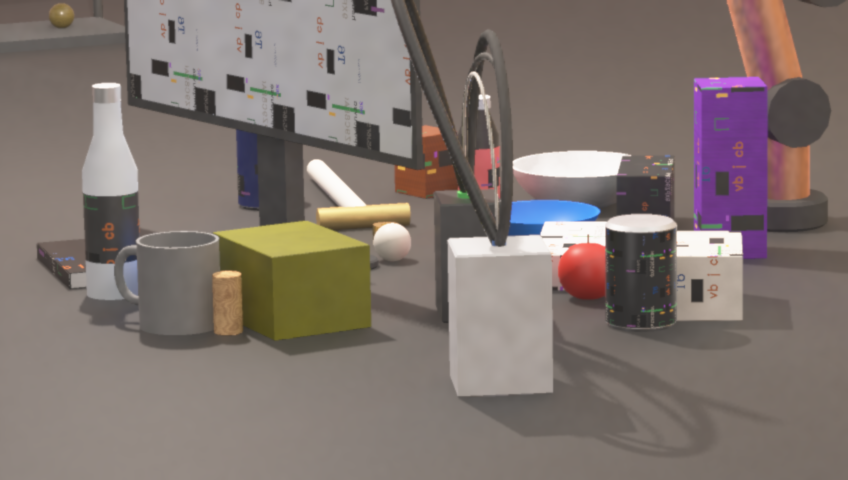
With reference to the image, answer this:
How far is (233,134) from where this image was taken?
4.486 m

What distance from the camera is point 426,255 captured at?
3.683m

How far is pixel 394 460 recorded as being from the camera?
9.341ft

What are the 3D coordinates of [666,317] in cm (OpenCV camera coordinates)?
(25.0, 8.0, 330.3)

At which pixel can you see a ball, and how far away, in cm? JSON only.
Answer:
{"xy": [392, 242], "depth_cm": 363.2}

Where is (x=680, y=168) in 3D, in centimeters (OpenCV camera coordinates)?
(33.4, -9.3, 417.6)

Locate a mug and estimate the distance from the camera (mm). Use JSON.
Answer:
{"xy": [172, 281], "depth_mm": 3313}

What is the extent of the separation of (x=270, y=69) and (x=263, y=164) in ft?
0.393

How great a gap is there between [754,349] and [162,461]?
677 millimetres

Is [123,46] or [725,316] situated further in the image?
[123,46]

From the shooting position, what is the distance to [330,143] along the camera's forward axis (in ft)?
11.567

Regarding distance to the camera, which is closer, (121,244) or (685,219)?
(121,244)

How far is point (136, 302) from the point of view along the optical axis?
11.094 ft

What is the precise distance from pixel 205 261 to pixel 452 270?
36.2cm

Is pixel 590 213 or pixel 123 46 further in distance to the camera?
pixel 123 46

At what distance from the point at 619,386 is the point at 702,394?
0.278 ft

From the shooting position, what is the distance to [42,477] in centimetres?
281.5

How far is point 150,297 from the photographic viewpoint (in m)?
3.327

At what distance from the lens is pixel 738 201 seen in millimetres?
3618
